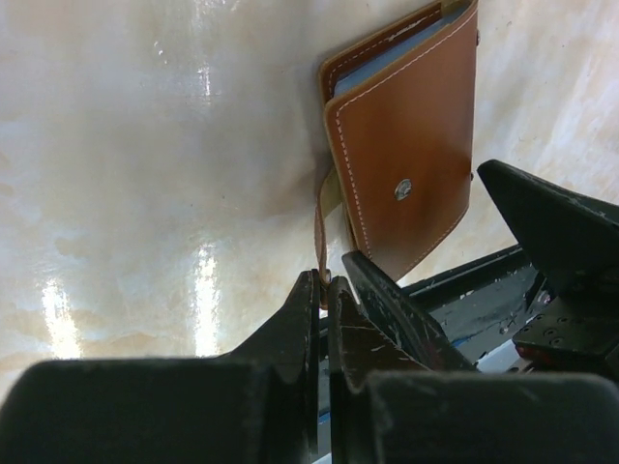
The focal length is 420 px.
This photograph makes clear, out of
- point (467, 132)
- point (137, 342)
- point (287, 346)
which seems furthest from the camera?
point (467, 132)

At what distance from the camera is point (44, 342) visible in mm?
138

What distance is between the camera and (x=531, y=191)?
18.7 centimetres

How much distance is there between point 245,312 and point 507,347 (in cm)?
38.0

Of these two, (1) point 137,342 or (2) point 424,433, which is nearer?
(2) point 424,433

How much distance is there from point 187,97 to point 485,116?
0.15 meters

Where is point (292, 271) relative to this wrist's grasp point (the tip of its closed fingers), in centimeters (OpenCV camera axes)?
(-1.2, -0.2, 4.0)

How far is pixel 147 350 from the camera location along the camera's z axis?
0.17 metres

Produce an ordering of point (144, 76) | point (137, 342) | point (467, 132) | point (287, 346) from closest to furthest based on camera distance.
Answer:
point (287, 346), point (144, 76), point (137, 342), point (467, 132)

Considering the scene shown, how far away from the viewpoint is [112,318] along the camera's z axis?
0.485 feet

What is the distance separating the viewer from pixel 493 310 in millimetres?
374

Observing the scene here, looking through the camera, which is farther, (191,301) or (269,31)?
(191,301)

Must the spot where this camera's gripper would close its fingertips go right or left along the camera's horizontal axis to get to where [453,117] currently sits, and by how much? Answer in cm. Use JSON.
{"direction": "right", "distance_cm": 5.4}

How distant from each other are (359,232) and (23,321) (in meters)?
0.12

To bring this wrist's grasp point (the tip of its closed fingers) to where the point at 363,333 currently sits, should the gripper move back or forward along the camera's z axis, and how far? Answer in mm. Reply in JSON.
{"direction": "back", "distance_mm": 60}

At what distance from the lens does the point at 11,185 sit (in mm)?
108

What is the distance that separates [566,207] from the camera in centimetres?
17.6

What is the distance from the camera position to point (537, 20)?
0.627 feet

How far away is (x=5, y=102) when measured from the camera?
9.8 cm

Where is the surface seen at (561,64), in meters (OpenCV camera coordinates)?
(0.139, -0.093, 0.224)

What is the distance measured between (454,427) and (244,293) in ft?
0.51

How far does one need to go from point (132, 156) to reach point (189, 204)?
0.083ft

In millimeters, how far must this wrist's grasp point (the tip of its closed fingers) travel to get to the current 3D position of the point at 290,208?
36

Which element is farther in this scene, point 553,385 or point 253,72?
point 253,72

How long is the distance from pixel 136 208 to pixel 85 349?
0.06 meters

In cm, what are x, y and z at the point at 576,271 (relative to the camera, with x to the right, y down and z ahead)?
(12.3, 1.8, 18.7)

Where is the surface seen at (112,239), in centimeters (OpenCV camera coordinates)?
(-6.1, 0.2, 13.2)
